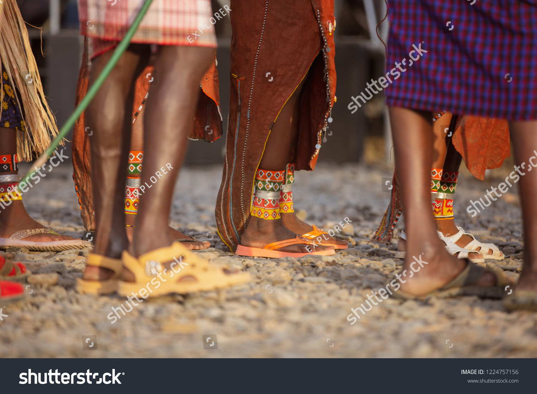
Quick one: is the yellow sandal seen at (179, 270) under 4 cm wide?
Nope.
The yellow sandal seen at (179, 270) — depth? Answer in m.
1.554 m from the camera.
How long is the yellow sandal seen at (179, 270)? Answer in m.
It's 0.260 m long.
